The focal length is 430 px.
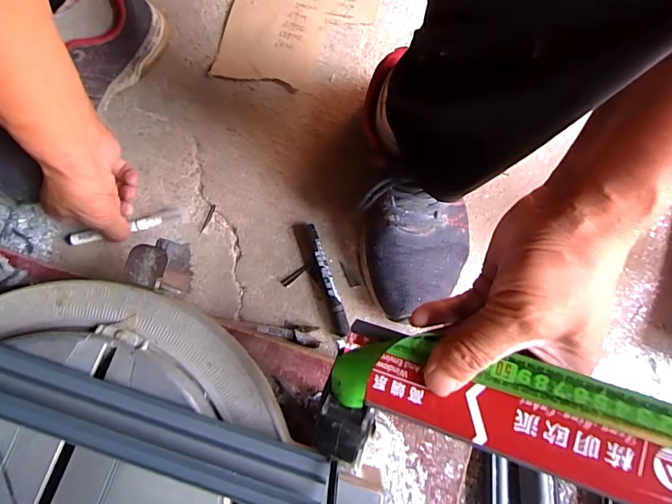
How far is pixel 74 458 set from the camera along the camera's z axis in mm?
323

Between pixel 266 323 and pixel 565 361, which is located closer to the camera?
pixel 565 361

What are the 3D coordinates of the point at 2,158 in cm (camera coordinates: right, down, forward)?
(-35.0, -9.8, 45.0)

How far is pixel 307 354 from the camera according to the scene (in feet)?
1.356

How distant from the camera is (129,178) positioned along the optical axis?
44.3 centimetres

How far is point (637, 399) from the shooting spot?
22.8 cm

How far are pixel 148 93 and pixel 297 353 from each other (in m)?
0.372

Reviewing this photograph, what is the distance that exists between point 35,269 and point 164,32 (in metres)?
0.321

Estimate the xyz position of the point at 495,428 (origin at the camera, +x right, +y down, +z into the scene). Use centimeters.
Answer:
(9.0, 10.0, 24.2)

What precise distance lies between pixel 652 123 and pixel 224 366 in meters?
0.329

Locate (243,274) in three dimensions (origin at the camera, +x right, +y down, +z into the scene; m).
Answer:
(-0.101, 0.025, 0.468)

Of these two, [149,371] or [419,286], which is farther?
[419,286]

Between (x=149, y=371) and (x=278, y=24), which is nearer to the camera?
(x=149, y=371)

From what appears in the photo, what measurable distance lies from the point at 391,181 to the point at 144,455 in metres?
0.304

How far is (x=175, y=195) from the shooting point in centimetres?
49.3

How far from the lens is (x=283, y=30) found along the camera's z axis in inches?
21.72

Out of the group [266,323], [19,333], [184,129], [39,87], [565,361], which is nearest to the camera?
[565,361]

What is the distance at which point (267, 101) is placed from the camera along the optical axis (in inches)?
20.79

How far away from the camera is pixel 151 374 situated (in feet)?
1.101

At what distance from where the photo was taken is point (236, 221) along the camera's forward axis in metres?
0.486

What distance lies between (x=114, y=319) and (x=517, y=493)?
0.395 meters

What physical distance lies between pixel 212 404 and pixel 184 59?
1.395 feet

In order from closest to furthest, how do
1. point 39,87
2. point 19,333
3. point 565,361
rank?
point 565,361 < point 39,87 < point 19,333
